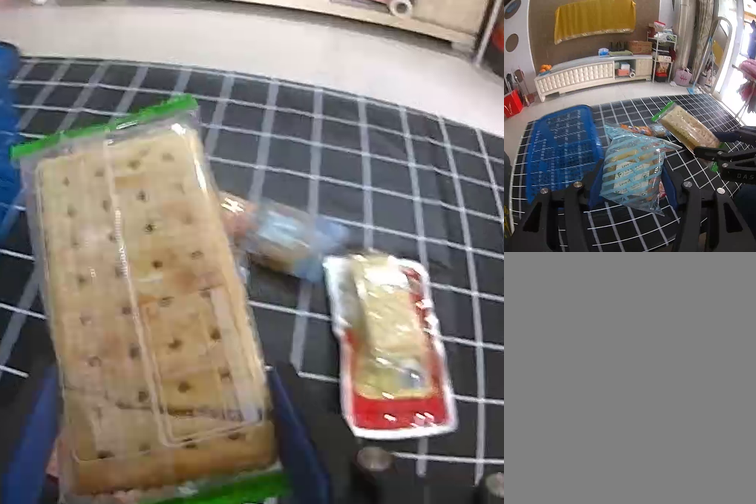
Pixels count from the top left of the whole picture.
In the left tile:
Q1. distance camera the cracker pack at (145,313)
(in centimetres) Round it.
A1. 11 centimetres.

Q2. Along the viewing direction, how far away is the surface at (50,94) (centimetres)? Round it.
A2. 45 centimetres.

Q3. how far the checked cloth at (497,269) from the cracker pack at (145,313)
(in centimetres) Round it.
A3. 37 centimetres.

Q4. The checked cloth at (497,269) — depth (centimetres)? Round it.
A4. 37 centimetres.

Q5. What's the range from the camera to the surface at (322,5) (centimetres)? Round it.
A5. 144 centimetres.

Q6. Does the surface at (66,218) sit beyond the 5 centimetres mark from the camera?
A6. Yep.

